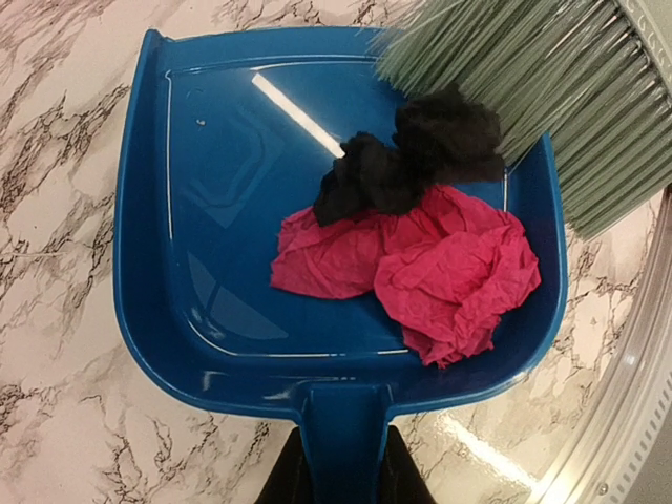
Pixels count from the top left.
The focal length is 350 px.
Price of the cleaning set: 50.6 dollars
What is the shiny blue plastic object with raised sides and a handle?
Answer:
It is a dustpan.
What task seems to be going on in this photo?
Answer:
Crumpled scraps are being swept up with a brush and dustpan.
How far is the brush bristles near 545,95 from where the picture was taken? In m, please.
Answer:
0.080
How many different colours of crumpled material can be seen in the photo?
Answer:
There are two colours of crumpled material.
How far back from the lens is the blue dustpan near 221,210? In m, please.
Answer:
0.095
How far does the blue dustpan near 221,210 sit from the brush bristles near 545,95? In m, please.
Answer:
0.097
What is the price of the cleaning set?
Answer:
50.6 dollars
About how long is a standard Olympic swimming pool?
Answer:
A standard Olympic swimming pool is 50 metres long.
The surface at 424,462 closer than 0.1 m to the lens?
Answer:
no
